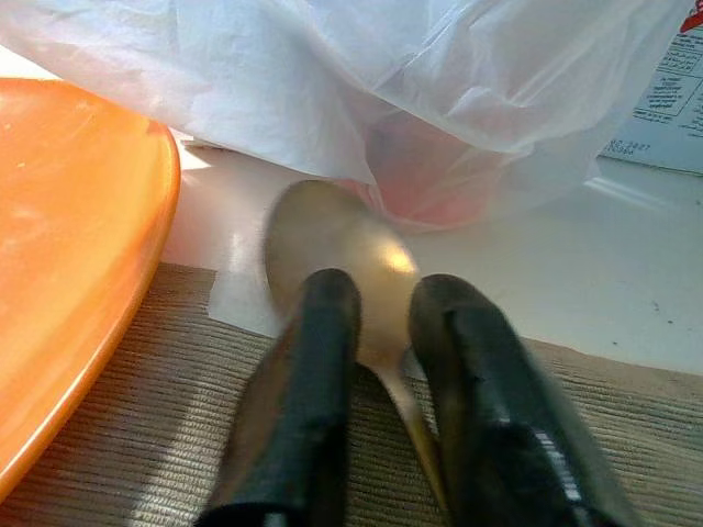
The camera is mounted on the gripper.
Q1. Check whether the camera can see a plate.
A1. Yes

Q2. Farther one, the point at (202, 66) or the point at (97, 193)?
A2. The point at (97, 193)

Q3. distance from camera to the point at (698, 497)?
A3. 8.8 centimetres

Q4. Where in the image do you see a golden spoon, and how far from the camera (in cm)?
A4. (330, 236), 13.1 centimetres

